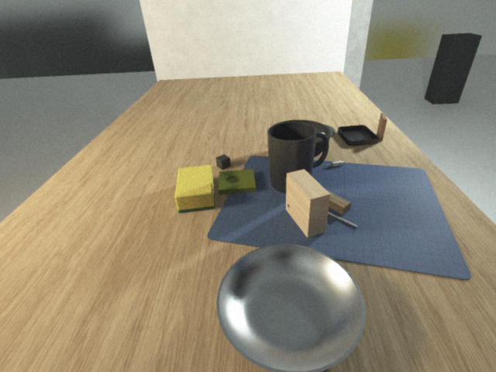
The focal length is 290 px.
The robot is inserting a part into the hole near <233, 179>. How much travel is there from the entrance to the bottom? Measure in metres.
0.005 m
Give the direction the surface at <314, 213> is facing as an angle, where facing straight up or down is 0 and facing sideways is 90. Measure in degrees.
90°
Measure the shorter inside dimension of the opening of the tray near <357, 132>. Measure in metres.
0.069 m
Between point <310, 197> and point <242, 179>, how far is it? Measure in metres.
0.189 m
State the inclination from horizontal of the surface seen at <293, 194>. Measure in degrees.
90°
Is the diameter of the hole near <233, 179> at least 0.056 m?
no
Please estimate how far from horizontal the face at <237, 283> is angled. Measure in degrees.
40°
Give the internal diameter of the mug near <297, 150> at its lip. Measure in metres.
0.079 m
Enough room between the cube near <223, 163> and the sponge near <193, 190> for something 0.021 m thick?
yes
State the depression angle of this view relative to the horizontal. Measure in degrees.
34°
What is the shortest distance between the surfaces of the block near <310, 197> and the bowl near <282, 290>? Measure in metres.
0.046 m
